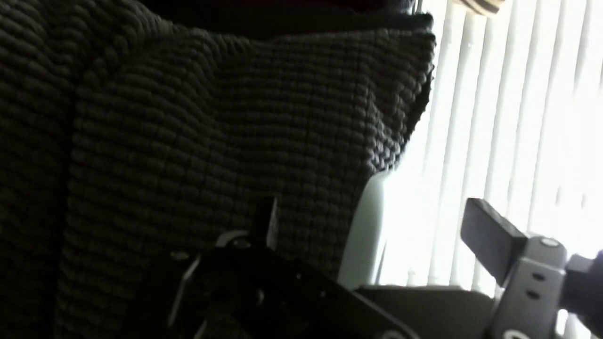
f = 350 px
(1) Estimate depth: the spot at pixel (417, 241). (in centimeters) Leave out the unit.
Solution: 72.9
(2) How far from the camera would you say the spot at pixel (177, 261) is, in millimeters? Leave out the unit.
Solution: 103
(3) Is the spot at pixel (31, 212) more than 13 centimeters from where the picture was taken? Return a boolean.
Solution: True
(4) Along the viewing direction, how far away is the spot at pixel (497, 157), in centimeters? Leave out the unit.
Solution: 67.6
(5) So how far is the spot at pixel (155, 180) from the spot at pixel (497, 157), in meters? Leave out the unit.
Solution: 0.658
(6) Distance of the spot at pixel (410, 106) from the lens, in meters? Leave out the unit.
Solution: 0.303
